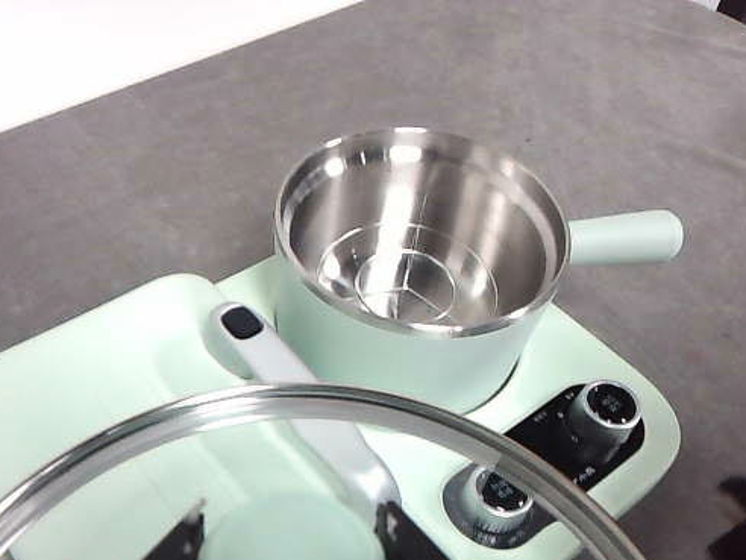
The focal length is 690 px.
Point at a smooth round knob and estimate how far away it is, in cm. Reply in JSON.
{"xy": [605, 410], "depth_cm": 38.2}
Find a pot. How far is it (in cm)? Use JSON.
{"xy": [426, 249], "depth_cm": 44.0}
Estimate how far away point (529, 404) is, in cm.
40.3
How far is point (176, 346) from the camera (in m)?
0.385
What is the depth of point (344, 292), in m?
0.435
